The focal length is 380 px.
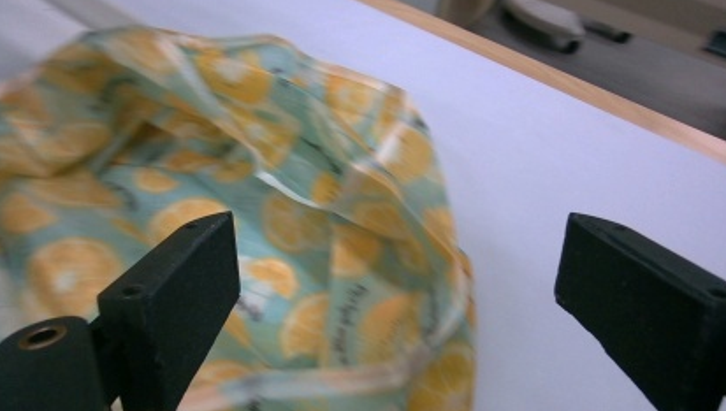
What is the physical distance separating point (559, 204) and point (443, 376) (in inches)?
7.04

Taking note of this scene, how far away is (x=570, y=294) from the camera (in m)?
0.091

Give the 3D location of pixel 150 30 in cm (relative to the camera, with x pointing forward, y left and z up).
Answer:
(22.3, 12.5, 10.3)

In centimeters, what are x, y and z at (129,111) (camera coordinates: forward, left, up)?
(24.1, 14.8, 6.0)

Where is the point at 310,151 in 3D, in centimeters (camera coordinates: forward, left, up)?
(21.9, 3.0, 3.1)

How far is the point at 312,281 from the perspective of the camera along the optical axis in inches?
8.56

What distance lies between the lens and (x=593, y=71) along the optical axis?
5.036 feet

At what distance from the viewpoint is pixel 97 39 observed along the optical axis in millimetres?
221

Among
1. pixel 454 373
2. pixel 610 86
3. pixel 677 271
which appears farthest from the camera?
pixel 610 86

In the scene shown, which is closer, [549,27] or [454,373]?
[454,373]

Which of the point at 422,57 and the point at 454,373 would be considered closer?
the point at 454,373

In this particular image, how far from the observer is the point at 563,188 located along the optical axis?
11.52 inches

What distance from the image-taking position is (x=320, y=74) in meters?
0.272

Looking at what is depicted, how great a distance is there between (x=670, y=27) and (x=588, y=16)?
22.7 centimetres

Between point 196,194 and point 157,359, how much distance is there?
198 mm

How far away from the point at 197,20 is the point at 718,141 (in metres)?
0.542

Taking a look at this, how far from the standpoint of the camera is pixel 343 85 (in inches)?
10.55

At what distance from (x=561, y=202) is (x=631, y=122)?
6.67 inches

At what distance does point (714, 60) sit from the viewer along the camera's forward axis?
3.442ft

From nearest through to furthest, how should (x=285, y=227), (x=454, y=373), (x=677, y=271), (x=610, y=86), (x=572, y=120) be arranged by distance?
1. (x=677, y=271)
2. (x=454, y=373)
3. (x=285, y=227)
4. (x=572, y=120)
5. (x=610, y=86)

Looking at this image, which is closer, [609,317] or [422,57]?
[609,317]

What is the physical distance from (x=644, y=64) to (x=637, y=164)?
5.622 ft

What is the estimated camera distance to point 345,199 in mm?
181
